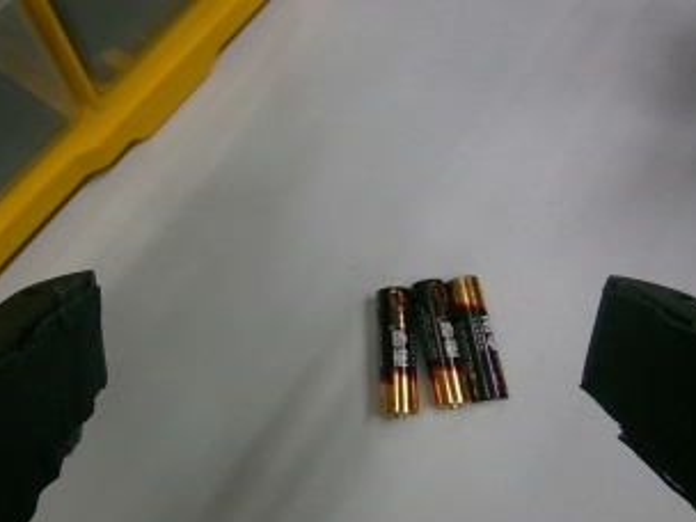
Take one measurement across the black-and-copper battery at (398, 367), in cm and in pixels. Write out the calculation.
Actual span: about 4.8 cm
Edges: (395, 287), (400, 415)
Span in pixels = sqrt((400 - 395)^2 + (415 - 287)^2) = 128 px
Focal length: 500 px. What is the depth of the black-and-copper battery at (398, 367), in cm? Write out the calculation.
Distance = focal length * actual span / span in pixels = 500 * 4.8 / 128 = 18.8 cm
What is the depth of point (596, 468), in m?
0.185
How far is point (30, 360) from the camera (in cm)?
6.9
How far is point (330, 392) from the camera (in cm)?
19.3
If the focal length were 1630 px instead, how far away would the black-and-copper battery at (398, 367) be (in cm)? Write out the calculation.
Distance = focal length * actual span / span in pixels = 1630 * 4.8 / 128 = 61.1 cm
